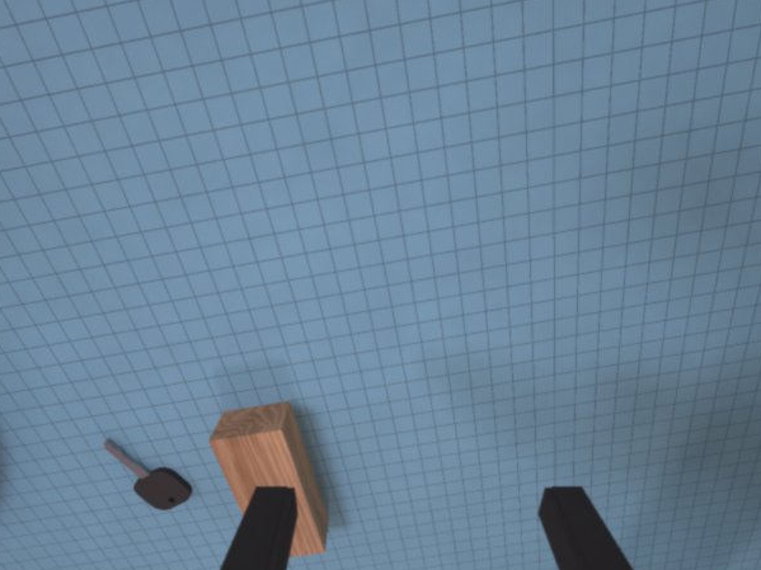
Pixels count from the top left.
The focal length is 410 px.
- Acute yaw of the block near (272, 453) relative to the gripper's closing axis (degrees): 80 degrees
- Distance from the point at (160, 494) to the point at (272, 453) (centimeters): 8.4 cm
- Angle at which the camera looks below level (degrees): 67 degrees
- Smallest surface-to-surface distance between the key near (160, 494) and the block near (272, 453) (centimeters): 3.4 cm
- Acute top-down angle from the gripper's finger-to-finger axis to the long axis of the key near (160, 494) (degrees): 59 degrees
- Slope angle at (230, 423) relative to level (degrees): 90 degrees
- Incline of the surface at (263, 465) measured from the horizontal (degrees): 0 degrees
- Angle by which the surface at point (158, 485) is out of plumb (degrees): 90 degrees
